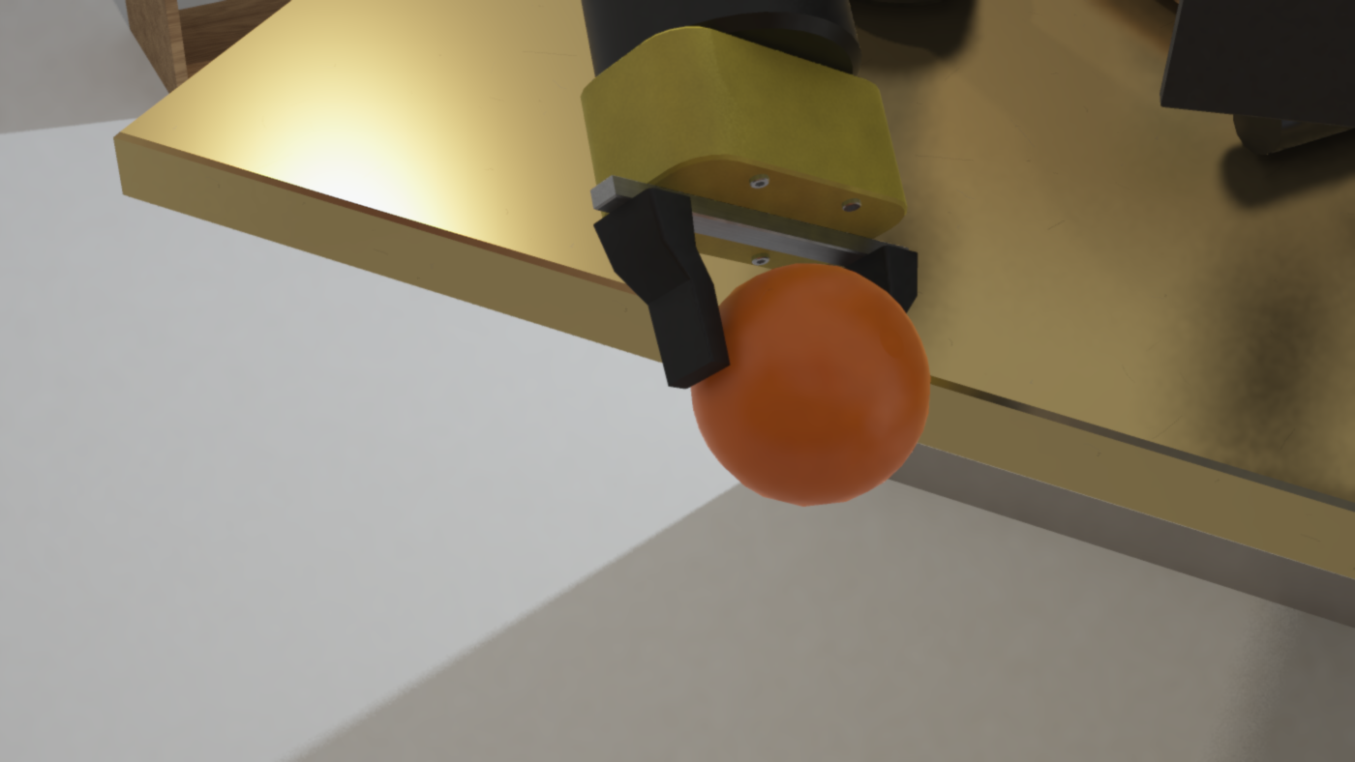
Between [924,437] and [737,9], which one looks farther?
[924,437]

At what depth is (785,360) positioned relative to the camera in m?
0.467

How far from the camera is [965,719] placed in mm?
1677

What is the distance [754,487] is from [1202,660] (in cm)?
134.5

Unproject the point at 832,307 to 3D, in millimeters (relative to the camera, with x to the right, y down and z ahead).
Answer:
(37, -18, 473)

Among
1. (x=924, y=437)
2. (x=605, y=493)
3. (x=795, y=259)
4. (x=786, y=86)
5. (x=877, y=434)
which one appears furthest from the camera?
(x=605, y=493)

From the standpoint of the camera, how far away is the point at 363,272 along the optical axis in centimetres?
214.5

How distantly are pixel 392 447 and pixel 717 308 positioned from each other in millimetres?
1476

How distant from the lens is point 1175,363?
664 mm

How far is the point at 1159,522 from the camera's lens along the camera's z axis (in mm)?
1801

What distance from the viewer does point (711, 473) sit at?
190.9cm

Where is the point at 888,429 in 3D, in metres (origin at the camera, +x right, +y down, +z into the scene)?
(0.050, 0.012, 0.474)

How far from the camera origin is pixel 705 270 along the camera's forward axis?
47.9cm

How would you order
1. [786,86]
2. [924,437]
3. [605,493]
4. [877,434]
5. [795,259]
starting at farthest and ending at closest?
[605,493] → [924,437] → [795,259] → [786,86] → [877,434]

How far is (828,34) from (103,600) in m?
1.386

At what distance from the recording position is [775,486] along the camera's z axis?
481mm

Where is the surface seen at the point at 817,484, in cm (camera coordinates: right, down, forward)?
(3.4, 2.5, 47.7)

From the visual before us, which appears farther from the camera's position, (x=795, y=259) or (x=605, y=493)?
(x=605, y=493)

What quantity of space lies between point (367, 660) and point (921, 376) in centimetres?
128.8

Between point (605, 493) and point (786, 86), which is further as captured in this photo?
point (605, 493)

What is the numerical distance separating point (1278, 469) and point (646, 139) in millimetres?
253

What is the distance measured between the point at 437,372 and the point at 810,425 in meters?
1.572

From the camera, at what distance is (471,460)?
1.912m
